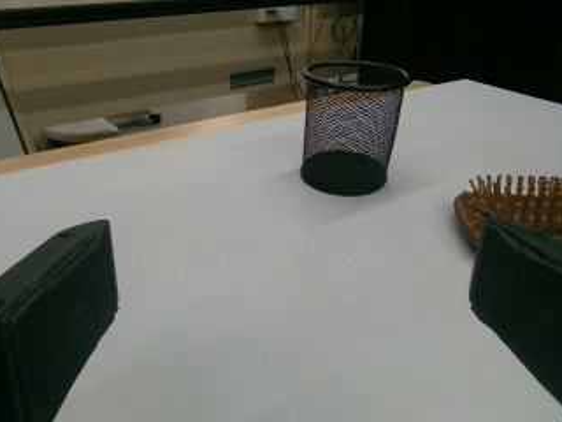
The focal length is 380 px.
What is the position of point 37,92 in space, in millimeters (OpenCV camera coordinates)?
(-815, -398, 1203)

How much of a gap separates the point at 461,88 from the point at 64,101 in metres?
1.230

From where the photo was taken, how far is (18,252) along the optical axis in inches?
10.41

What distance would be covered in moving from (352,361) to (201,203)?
0.187 metres

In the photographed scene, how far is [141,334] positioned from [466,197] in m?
0.259

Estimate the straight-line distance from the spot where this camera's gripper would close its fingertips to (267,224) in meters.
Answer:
0.193

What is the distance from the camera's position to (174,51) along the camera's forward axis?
54.19 inches

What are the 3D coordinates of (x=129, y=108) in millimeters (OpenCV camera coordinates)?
(-576, -390, 1395)

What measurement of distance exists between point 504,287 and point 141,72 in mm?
1482

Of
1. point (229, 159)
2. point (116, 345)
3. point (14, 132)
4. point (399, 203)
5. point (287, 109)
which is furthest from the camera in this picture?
point (14, 132)

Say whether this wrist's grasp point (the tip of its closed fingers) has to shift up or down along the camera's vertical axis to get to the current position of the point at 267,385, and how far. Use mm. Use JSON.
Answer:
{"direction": "down", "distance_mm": 80}

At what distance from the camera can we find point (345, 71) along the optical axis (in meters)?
0.356

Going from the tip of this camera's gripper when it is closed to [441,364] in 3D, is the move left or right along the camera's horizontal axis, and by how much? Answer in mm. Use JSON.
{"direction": "right", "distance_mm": 82}

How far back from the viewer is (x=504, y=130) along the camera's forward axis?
49.0 cm

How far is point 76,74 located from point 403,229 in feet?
4.321

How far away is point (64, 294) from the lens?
66 millimetres

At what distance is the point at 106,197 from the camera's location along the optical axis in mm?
333

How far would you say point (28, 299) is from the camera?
0.057m

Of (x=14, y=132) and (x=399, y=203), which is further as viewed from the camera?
(x=14, y=132)

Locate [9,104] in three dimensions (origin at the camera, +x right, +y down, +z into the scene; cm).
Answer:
(-88.6, -34.8, 116.4)

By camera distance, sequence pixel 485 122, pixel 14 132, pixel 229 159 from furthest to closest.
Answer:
pixel 14 132 → pixel 485 122 → pixel 229 159

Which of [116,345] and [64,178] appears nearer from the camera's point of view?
[116,345]

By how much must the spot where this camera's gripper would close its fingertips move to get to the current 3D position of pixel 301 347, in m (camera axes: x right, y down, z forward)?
(0.009, 0.068, 0.096)

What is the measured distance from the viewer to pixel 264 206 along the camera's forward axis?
328mm

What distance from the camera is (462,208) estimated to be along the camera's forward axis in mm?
300

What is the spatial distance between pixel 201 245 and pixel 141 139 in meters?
0.277

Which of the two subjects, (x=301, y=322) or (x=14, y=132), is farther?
(x=14, y=132)
